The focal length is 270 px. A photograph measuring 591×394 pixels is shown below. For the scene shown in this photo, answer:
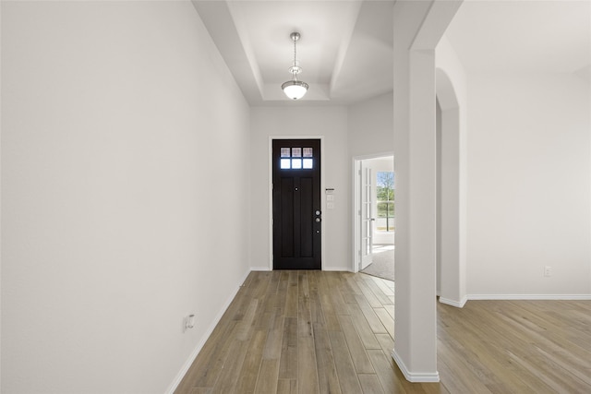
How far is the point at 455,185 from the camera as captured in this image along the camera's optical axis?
3.40 m

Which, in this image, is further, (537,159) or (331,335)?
(537,159)

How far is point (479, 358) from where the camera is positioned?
90.9 inches

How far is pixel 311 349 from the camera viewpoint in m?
2.43

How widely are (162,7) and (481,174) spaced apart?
393 cm

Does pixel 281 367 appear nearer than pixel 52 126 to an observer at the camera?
No

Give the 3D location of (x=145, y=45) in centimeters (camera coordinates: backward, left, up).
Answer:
(-158, 87, 88)

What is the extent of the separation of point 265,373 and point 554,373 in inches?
88.8

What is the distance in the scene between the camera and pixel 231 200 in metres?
3.65

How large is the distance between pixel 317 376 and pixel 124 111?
2189 mm

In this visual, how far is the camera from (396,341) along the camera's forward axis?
2279 millimetres

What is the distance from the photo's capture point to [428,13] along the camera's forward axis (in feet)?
5.84

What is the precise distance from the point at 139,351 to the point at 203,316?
106 centimetres

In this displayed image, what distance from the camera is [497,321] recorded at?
3.00m

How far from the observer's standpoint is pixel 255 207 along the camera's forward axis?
5016mm

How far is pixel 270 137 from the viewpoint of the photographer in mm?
5000

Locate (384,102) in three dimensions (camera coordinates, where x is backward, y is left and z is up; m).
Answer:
(-4.47, -1.46, 1.55)

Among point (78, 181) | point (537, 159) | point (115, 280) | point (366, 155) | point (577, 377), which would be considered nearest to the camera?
point (78, 181)

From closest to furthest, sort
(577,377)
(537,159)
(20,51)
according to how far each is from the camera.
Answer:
1. (20,51)
2. (577,377)
3. (537,159)

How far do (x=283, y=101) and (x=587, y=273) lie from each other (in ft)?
16.4

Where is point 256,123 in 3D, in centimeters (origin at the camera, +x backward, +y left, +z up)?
(-499, 72, 135)

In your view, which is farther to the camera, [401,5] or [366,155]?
[366,155]

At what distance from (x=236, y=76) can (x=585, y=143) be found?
4740 millimetres
